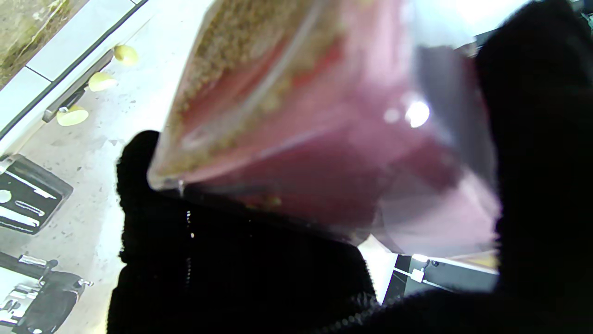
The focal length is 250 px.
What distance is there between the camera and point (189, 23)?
59.6cm

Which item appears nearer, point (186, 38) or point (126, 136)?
point (126, 136)

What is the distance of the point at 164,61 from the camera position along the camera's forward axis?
0.555 metres

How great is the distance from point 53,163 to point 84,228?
4.88 inches

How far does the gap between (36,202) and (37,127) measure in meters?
0.128

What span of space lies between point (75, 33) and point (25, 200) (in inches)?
12.30

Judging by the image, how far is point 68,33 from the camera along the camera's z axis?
46.0 centimetres

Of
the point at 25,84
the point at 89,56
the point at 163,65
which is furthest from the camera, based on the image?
the point at 163,65

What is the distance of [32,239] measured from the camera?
41.1cm

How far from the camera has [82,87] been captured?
46.8 centimetres

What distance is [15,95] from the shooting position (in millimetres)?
407

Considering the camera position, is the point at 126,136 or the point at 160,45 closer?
the point at 126,136

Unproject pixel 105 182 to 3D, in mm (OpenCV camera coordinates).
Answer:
(-339, 30, 469)

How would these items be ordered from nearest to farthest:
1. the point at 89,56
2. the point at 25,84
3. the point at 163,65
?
the point at 25,84
the point at 89,56
the point at 163,65

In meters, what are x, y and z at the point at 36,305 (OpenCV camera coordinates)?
(-0.419, 0.232, 0.412)

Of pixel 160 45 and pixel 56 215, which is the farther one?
pixel 160 45

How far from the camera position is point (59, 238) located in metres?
0.430

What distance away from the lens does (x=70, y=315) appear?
43.5 cm

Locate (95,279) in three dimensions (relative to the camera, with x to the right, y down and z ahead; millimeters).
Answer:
(-349, 206, 454)

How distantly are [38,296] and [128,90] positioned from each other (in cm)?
39.5

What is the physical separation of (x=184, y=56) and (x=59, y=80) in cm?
23.7

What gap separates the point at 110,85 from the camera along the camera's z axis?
0.493m

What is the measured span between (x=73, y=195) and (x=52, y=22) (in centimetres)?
27.4
